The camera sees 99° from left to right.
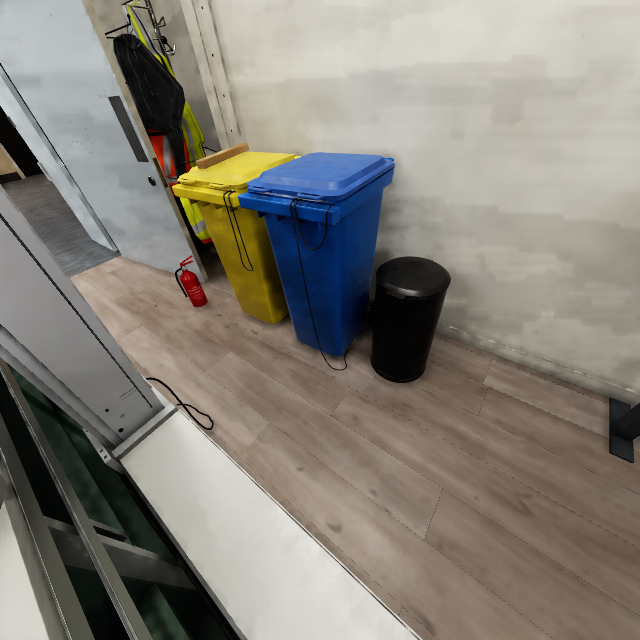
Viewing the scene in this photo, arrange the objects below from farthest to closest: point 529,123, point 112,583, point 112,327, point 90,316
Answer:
point 112,327 > point 529,123 > point 90,316 > point 112,583

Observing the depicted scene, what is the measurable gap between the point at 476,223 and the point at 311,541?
1.291m

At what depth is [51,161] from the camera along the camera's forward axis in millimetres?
2390

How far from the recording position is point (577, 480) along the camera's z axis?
3.375 feet

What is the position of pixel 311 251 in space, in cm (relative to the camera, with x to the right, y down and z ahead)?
(-3.5, -28.5, 112.6)

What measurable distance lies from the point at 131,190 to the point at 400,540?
8.465ft

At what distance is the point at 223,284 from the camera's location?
7.383 feet

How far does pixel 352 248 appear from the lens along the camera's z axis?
115.2 cm

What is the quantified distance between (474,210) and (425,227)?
0.734 feet

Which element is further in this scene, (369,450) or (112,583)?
(369,450)

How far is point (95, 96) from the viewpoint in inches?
61.23

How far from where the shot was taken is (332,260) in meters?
1.099

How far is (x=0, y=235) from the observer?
416 mm

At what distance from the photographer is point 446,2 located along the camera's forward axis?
87.3 cm

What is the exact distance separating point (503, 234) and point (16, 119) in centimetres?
380.6

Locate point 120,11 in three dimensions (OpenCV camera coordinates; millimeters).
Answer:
(-1602, -2477, 2169)

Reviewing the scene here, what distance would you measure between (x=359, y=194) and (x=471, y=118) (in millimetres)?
506

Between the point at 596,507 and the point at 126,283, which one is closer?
the point at 596,507

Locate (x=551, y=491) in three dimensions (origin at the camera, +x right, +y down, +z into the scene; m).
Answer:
(0.865, 0.641, 1.010)

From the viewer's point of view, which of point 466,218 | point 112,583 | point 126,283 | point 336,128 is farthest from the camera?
point 126,283

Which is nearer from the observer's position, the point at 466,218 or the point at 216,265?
the point at 466,218

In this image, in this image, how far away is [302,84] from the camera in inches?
50.95

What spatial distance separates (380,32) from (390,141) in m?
0.352
